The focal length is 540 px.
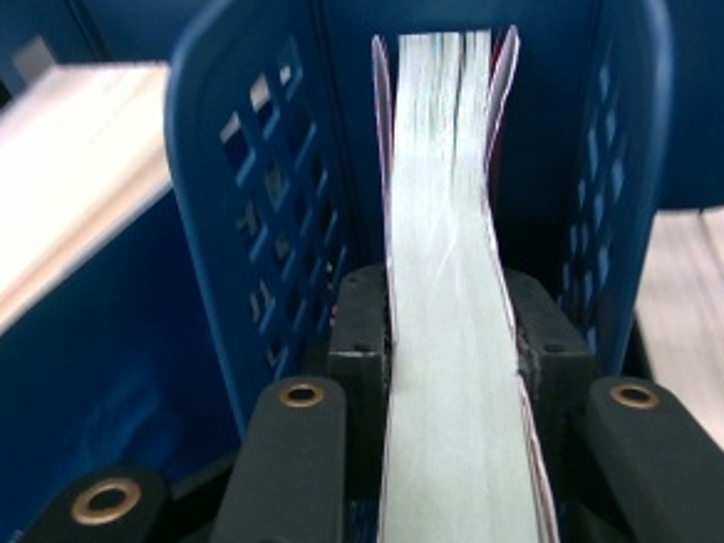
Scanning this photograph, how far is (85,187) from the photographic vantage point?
4.94 inches

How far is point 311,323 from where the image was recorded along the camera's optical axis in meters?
0.176

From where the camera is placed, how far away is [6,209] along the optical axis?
124mm

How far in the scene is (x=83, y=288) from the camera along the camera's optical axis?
112mm

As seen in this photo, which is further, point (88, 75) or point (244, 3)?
point (88, 75)

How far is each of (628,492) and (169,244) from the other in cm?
10.9

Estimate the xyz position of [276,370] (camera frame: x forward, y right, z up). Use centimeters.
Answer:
(15.0, -2.3, -2.7)

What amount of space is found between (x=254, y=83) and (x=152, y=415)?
0.092 m

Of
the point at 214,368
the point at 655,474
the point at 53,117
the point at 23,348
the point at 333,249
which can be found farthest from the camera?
the point at 333,249

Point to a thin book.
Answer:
(447, 301)

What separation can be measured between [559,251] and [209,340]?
5.10 inches

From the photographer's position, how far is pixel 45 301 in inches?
4.16

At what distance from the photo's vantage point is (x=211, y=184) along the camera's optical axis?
0.370ft

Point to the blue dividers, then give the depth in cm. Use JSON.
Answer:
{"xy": [236, 226], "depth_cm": 12.4}

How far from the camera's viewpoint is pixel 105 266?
11.5 cm

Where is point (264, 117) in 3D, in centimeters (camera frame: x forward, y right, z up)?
(13.6, -2.4, 3.9)

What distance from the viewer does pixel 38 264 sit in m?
0.110

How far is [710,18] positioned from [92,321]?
168mm

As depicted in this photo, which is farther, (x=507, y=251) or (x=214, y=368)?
(x=507, y=251)
